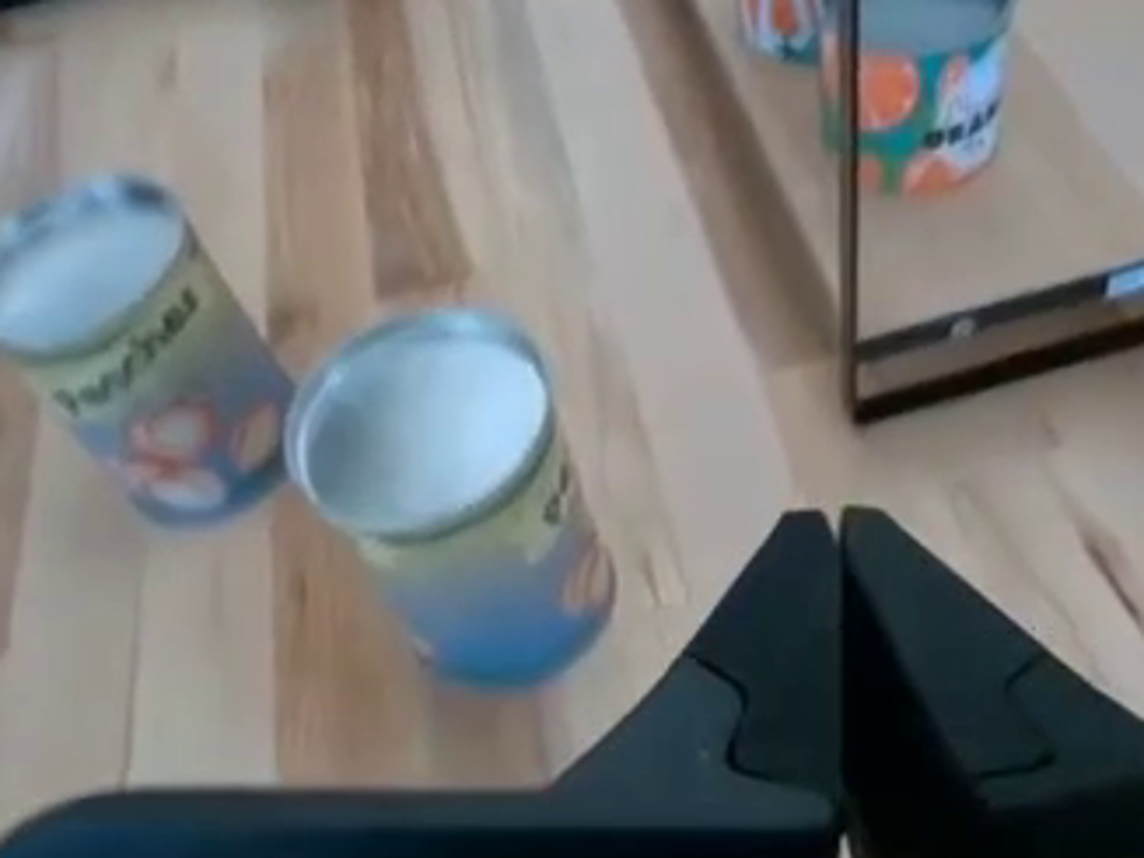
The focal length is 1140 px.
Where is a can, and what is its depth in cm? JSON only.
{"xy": [103, 299], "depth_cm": 32.6}
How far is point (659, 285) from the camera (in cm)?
43.7
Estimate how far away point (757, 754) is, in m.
0.06
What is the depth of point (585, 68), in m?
0.53
